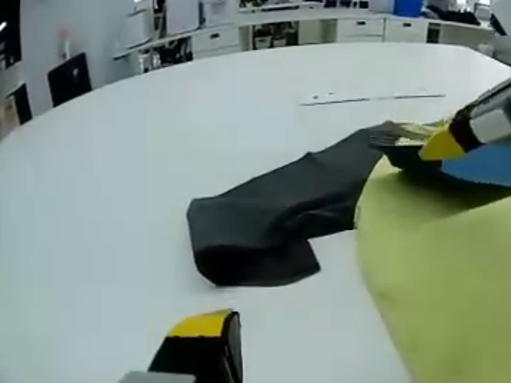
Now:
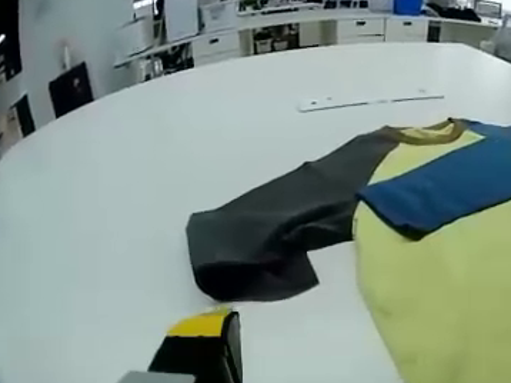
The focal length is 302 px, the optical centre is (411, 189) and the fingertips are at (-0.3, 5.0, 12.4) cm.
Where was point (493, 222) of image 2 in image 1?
[492, 216]
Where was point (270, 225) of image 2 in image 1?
[272, 211]
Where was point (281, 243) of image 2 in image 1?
[283, 229]
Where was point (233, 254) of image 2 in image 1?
[234, 238]
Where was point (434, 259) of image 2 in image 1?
[435, 249]
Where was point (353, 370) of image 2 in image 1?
[355, 356]
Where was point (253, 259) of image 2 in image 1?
[254, 244]
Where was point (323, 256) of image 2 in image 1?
[325, 243]
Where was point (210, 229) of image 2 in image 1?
[211, 214]
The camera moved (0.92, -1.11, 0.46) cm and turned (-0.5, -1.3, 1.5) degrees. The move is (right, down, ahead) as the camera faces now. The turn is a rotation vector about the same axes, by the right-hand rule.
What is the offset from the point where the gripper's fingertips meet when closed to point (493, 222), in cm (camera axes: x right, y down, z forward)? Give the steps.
Same point in image 1: (492, 216)
Lens distortion: small
With the camera's turn undone = (492, 216) rotated by (0.5, 1.3, -1.5) degrees = (500, 211)
Parallax in y = 211 - 222 = -11 px
Pixels from centre = 211 - 189 = 22 px
Depth = (focal length * move down - pixels from centre * move ahead) / parallax = (302 * (-1.11) - 22 * 0.46) / (-11) = (-335.22 - 10.12) / (-11) = -345.34 / (-11) = 31.4 cm
Right of the camera ≈ 8.8 cm
Down from the camera ≈ 3.6 cm
From the fingertips = (right, down, depth) - fingertips = (8.8, 3.6, 31.4) - (-0.3, 5.0, 12.4) = (9.1, -1.4, 19.0) cm
Is that point where the fingertips would close? no
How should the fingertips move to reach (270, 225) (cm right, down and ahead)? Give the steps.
Same point in image 1: (272, 211)
Lens distortion: large, but it mostly cancels out here
With the camera's turn undone = (272, 211) rotated by (0.5, 1.3, -1.5) degrees = (281, 212)
Parallax in y = 212 - 225 = -13 px
Pixels from centre = 212 - 189 = 23 px
Depth = (focal length * move down - pixels from centre * move ahead) / parallax = (302 * (-1.11) - 23 * 0.46) / (-13) = (-335.22 - 10.58) / (-13) = -345.8 / (-13) = 26.6 cm
Right of the camera ≈ -13.5 cm
Down from the camera ≈ 3.5 cm
From the fingertips = (right, down, depth) - fingertips = (-13.5, 3.5, 26.6) - (-0.3, 5.0, 12.4) = (-13.2, -1.5, 14.2) cm
Is that point where the fingertips would close? no
